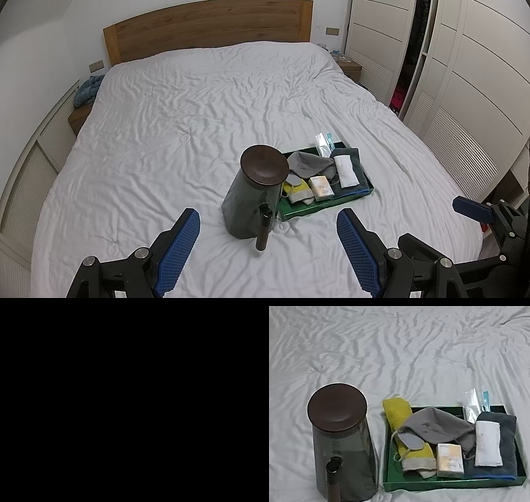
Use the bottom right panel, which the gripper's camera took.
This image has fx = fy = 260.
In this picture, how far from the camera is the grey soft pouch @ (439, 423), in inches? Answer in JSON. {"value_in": 24.4}
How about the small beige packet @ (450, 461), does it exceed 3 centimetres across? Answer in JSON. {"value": true}
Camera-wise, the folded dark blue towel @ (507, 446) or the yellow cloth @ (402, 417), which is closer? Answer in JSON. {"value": "folded dark blue towel"}
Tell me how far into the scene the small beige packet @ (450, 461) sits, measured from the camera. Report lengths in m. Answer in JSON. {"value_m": 0.540}
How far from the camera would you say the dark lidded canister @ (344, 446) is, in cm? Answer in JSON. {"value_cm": 38.4}
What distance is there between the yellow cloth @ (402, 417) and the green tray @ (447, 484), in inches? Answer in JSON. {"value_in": 7.8}
